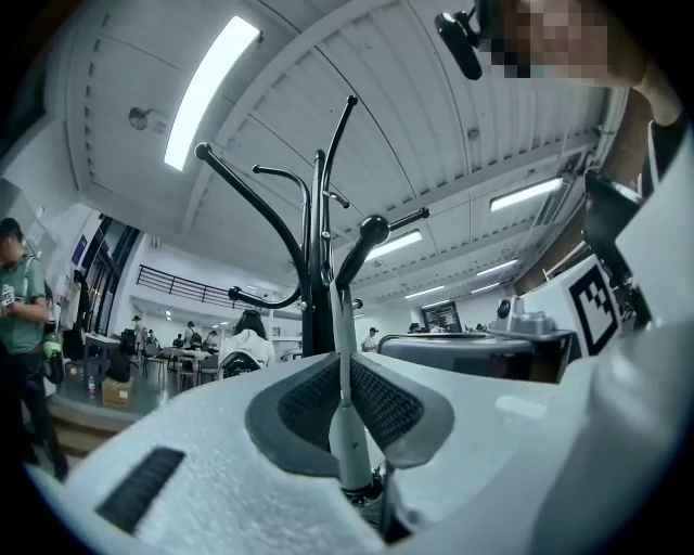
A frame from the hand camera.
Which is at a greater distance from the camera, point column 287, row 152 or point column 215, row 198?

point column 215, row 198

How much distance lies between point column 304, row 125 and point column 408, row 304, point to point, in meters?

4.26 m

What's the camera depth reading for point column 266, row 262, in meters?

2.90 m

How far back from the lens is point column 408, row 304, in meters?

4.22 m

